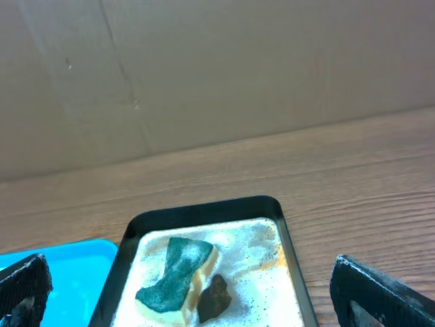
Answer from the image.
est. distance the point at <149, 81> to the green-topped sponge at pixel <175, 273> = 16 inches
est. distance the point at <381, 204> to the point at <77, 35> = 22 inches
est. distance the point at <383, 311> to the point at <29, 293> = 4 inches
